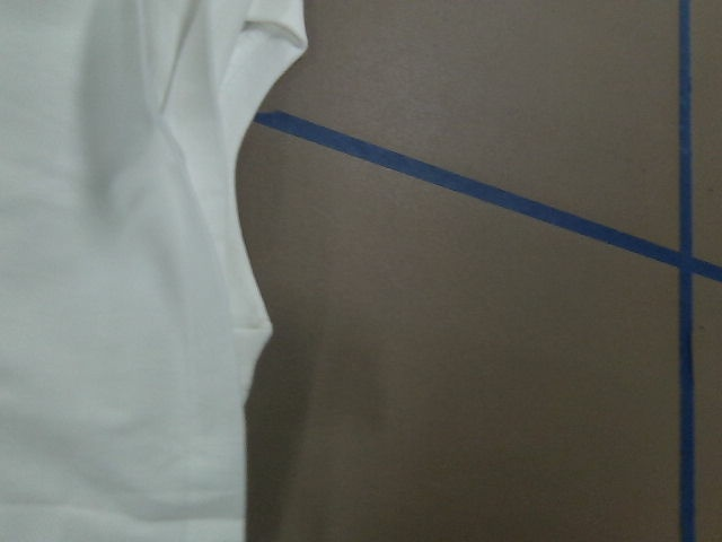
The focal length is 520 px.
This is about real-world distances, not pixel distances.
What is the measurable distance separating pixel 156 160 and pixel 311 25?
11.2 centimetres

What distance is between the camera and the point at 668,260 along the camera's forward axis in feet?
1.01

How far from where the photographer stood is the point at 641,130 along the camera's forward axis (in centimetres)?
32.8

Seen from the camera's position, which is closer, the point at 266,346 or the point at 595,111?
the point at 266,346

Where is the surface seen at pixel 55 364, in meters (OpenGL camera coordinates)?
(-0.112, -0.035, -0.190)

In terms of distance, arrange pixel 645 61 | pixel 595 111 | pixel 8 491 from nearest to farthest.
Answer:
pixel 8 491
pixel 595 111
pixel 645 61

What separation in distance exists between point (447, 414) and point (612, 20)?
28.3 centimetres

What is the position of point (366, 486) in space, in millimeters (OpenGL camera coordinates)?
(2, -92, -222)

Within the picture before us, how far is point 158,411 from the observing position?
7.70 inches

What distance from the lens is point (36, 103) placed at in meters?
0.21

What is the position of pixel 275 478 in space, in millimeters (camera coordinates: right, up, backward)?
(-35, -85, -211)

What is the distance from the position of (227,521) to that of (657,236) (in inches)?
10.95

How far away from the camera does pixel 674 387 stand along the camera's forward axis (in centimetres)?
28.7

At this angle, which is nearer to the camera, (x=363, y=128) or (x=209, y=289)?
(x=209, y=289)

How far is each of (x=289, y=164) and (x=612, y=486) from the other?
0.22 metres

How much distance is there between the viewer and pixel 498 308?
26.3 cm

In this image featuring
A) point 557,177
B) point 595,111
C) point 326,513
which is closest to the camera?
point 326,513

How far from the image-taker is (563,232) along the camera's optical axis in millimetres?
288

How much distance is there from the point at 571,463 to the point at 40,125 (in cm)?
28.1

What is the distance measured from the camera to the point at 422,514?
227 millimetres

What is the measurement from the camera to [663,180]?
323 mm

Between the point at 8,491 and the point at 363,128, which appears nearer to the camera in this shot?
the point at 8,491

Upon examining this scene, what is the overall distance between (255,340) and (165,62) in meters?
0.12
